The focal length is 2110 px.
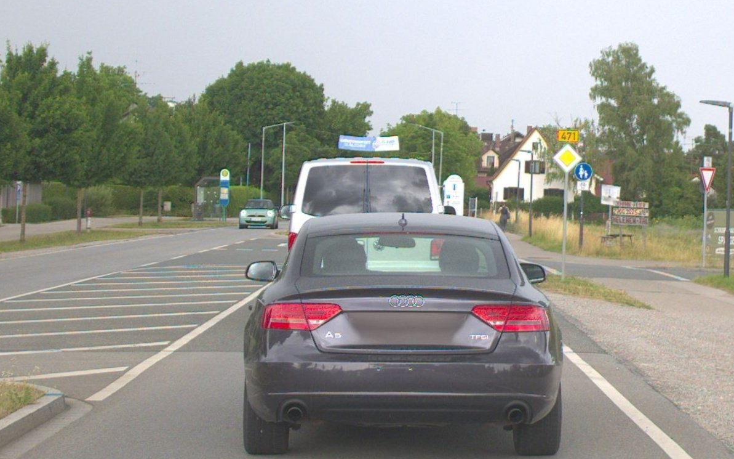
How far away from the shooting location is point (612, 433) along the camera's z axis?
13.5 metres

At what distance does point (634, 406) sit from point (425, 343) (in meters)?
4.44

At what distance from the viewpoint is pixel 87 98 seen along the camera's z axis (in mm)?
76363

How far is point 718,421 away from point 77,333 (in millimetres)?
9663

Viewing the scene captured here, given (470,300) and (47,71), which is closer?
(470,300)

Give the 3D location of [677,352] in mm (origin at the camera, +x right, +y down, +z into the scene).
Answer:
(3199, 1262, 21624)

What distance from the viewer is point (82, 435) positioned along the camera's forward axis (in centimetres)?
1320

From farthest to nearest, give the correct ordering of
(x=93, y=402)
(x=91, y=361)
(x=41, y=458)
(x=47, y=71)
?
1. (x=47, y=71)
2. (x=91, y=361)
3. (x=93, y=402)
4. (x=41, y=458)

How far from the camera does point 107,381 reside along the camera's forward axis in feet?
56.2

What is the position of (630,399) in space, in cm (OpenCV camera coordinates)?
(196, 126, 1562)

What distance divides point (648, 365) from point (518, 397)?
29.5 ft

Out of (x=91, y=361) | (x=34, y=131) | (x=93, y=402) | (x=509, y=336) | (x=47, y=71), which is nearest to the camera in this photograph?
(x=509, y=336)

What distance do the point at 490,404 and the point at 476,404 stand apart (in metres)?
0.08

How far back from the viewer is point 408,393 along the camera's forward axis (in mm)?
10998

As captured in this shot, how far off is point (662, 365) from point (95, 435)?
27.4 feet

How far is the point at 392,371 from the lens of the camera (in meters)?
10.7

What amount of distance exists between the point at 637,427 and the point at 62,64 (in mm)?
64385

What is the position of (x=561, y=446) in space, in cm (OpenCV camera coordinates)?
(107, 119, 1159)

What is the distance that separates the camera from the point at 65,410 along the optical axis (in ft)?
46.0

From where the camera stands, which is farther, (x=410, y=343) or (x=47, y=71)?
(x=47, y=71)

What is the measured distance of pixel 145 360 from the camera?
750 inches

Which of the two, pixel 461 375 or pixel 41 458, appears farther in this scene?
pixel 41 458

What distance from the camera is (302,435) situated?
1194cm
